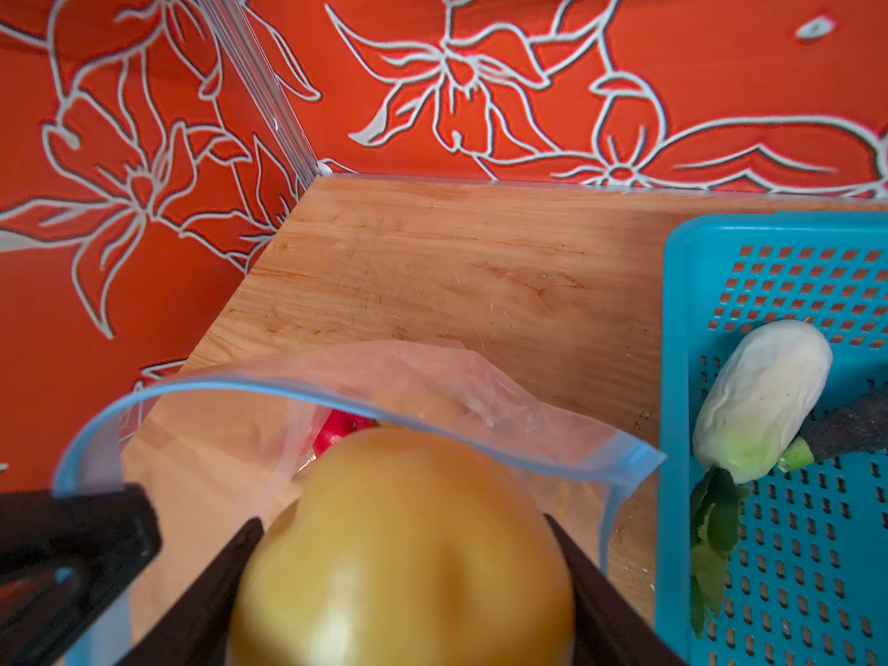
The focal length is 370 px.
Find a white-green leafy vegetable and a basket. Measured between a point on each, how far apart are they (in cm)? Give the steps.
White-green leafy vegetable: at (772, 378), depth ≈ 25.6 cm
Basket: at (835, 579), depth ≈ 23.1 cm
Difference in the image plane ≈ 11.3 cm
Depth difference = 25.6 − 23.1 = 2.5 cm
Distance = √(difference in the image plane² + depth difference²) = √(11.3² + 2.5²) = 11.6 cm
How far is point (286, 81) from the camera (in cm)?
57.8
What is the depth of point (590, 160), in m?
0.463
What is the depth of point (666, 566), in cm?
17.9
